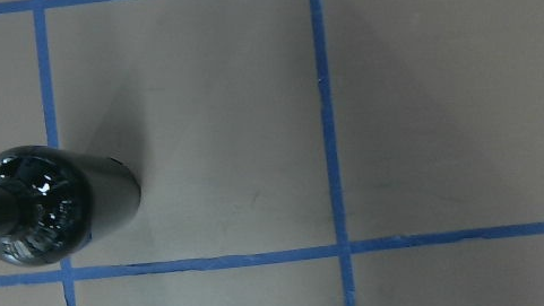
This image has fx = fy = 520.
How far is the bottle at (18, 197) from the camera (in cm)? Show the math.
Real size ≈ 6.7 cm
Endpoints: (11, 262), (25, 146)
Size in the image = √((25 - 11)² + (262 - 146)²) = 117 px
Depth = focal length × real size / size in the image = 520 × 6.7 / 117 = 29.8 cm
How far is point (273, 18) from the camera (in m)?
0.449
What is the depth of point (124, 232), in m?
0.457
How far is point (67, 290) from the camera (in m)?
0.460
